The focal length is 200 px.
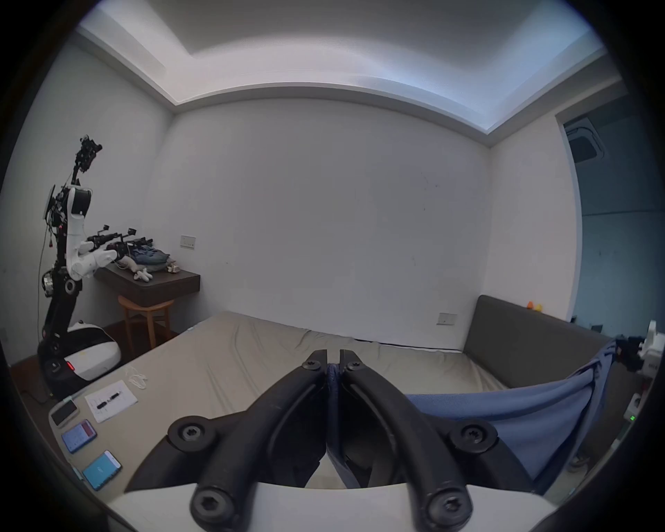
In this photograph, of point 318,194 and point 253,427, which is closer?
point 253,427

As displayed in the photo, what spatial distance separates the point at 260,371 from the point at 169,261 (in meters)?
1.20

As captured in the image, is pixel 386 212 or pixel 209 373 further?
pixel 386 212

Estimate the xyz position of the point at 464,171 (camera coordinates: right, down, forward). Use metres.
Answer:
(1.092, -0.793, 1.277)

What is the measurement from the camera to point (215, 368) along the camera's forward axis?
72.3cm

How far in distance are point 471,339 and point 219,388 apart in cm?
171.1

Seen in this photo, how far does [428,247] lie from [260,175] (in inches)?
53.35

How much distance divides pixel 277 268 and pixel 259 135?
108.5 centimetres

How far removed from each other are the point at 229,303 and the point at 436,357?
163.0 cm

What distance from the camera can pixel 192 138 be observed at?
1291mm

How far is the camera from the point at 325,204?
4.356 ft

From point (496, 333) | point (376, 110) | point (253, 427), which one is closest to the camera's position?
point (253, 427)

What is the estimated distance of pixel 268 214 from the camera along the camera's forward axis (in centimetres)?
134.1

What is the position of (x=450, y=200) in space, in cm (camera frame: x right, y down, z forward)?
(91.0, -52.0, 130.1)

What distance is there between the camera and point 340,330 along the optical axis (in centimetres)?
139.6

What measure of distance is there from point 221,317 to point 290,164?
122.3 centimetres

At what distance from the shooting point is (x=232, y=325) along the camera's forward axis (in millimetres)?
1188

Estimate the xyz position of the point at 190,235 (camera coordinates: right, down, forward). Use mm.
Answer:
(-1193, -266, 1366)

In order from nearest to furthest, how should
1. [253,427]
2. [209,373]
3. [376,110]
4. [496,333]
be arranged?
[253,427] → [209,373] → [496,333] → [376,110]

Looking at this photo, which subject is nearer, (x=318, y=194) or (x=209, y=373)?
(x=209, y=373)

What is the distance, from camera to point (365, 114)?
1.27 meters

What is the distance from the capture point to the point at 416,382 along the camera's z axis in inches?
35.70

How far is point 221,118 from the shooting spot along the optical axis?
127.7cm
